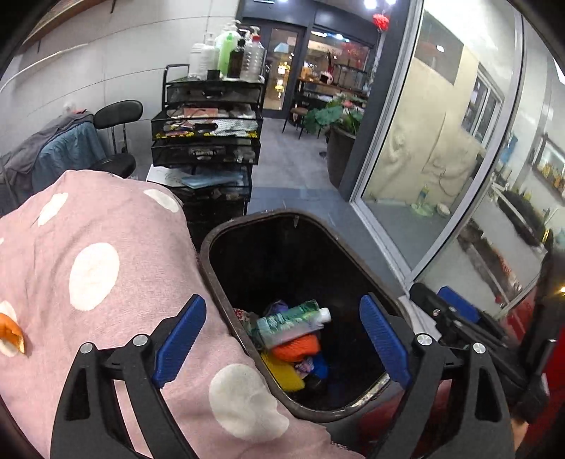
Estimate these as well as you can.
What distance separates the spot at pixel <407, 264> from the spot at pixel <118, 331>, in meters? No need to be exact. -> about 1.38 metres
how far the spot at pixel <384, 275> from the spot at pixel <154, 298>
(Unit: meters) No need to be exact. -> about 1.26 metres
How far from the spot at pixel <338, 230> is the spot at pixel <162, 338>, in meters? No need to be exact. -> about 1.42 metres
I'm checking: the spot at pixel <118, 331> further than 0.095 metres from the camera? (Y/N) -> Y
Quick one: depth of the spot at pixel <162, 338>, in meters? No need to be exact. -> about 0.07 metres
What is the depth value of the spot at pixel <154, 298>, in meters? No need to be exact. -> about 0.15 metres
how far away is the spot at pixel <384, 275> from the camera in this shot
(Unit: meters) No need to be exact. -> about 1.17 metres
